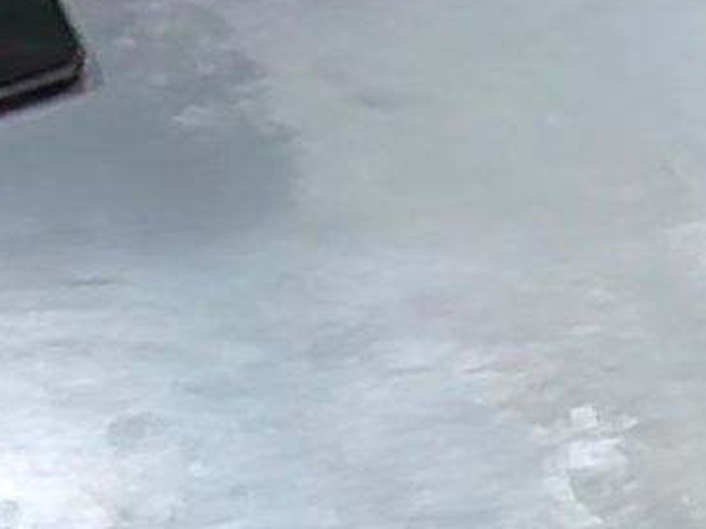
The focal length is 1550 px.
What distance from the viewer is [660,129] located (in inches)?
24.13

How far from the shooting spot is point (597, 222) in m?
0.581

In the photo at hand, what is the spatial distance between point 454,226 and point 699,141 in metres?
0.111

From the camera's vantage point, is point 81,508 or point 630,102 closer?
point 81,508

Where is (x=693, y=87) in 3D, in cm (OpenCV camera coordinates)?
(13.8, -7.2, 63.0)

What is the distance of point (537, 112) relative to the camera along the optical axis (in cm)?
61.2

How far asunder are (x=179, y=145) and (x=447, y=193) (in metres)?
0.104

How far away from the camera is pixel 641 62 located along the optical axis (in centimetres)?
63.2

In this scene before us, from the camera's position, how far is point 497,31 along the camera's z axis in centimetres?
63.2

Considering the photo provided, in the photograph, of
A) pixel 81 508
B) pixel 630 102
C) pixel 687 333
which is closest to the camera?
pixel 81 508

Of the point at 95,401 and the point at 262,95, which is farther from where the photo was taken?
the point at 262,95

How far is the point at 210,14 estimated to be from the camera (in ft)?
2.060

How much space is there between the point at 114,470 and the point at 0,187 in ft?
0.423

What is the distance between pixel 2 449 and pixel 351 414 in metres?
0.116

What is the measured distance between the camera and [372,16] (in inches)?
24.91

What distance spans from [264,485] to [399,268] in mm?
101

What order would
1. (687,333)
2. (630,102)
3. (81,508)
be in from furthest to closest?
(630,102), (687,333), (81,508)

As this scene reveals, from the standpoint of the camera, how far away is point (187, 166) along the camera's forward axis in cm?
58.6

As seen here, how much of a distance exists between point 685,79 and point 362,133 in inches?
5.42

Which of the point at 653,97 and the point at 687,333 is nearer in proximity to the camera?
the point at 687,333

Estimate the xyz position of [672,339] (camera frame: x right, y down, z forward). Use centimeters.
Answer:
(11.2, 2.6, 55.3)

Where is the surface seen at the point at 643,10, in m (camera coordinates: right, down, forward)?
(0.122, -0.107, 0.651)

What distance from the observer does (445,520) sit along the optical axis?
50.5cm
